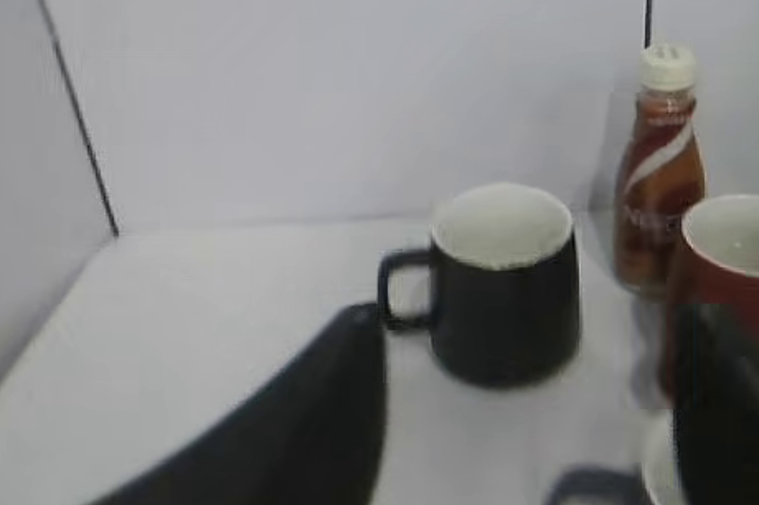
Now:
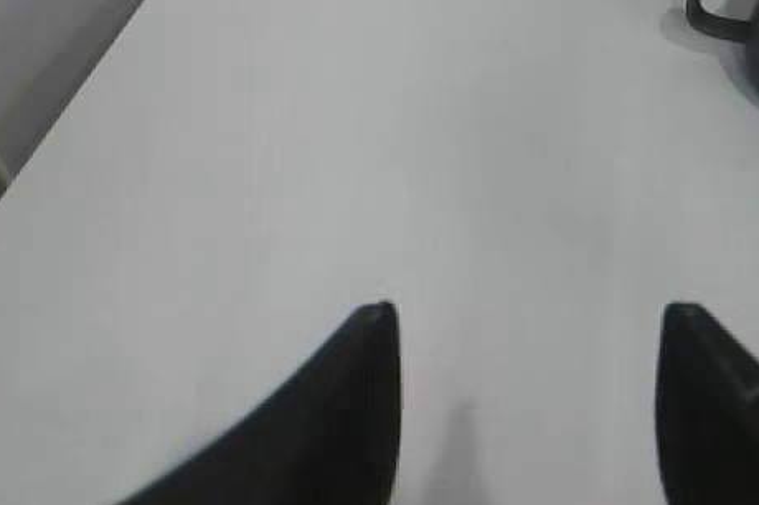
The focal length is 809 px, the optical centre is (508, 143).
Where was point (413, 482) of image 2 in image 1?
out of view
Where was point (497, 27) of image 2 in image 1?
out of view
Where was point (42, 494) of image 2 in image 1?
out of view
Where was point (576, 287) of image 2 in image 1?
out of view
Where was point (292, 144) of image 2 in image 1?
out of view
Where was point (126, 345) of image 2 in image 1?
out of view
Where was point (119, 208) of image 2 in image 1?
out of view
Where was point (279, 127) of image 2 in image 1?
out of view
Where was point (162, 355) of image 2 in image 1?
out of view
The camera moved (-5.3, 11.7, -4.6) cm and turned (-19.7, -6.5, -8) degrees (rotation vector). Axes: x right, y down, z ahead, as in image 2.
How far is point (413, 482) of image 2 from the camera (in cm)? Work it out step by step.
In image 1: out of view, so can't triangulate
Estimated depth ~ 28.0 cm
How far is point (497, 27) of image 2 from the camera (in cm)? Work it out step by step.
In image 1: out of view, so can't triangulate
Estimated depth ~ 44.7 cm
